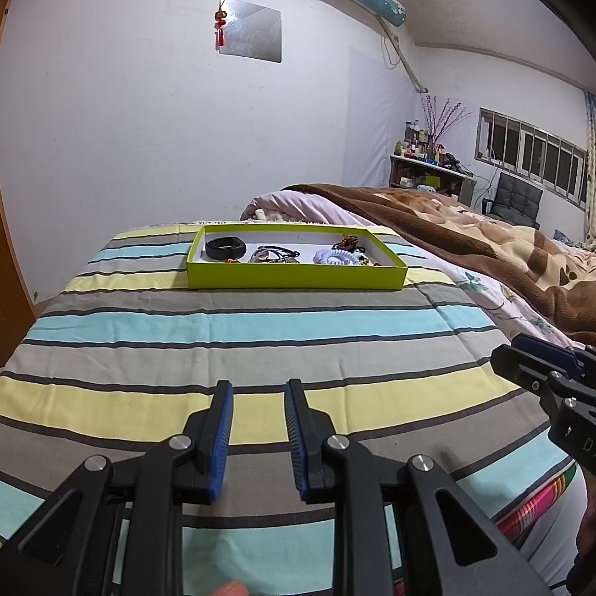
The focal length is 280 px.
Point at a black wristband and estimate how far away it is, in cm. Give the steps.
Pixel: (214, 247)
Edge pixels: (205, 249), (246, 247)
Apparent size = √((246 − 205)² + (249 − 247)²) = 41 px
True size ≈ 5.9 cm
Distance = focal length × true size ÷ apparent size = 280 × 5.9 ÷ 41 = 40.3 cm
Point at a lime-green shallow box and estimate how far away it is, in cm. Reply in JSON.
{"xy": [306, 239], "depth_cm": 45.0}
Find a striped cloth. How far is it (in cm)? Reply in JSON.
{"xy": [129, 350], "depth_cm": 23.8}
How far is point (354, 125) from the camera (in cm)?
162.7
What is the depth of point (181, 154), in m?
1.162
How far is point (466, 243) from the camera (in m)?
0.622
